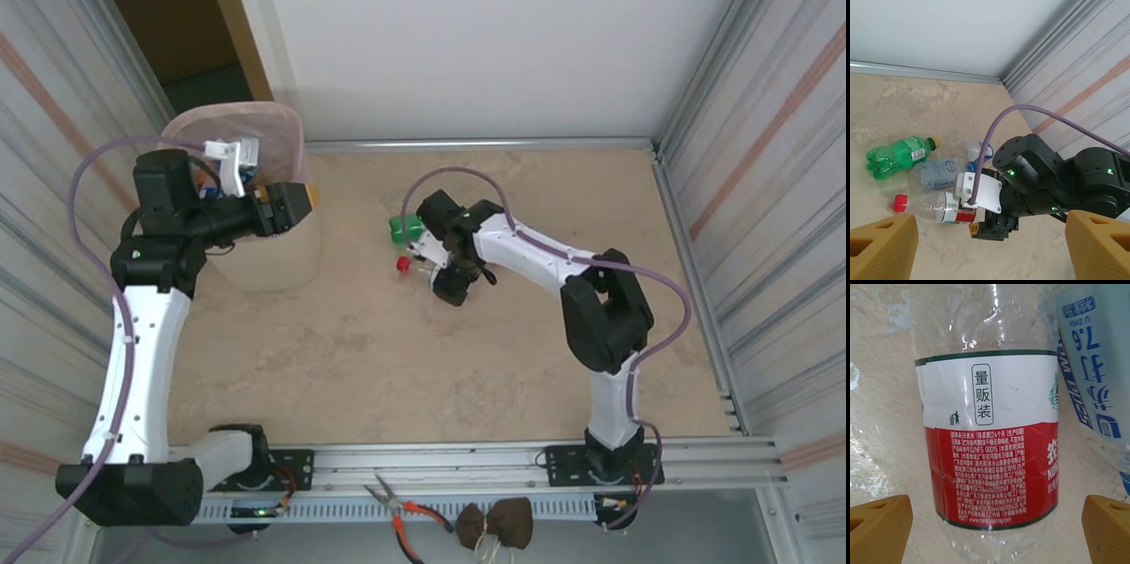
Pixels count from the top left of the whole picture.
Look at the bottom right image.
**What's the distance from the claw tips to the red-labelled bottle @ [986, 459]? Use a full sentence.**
The red-labelled bottle @ [986, 459] sits 2.5 cm from the gripper's fingertips.

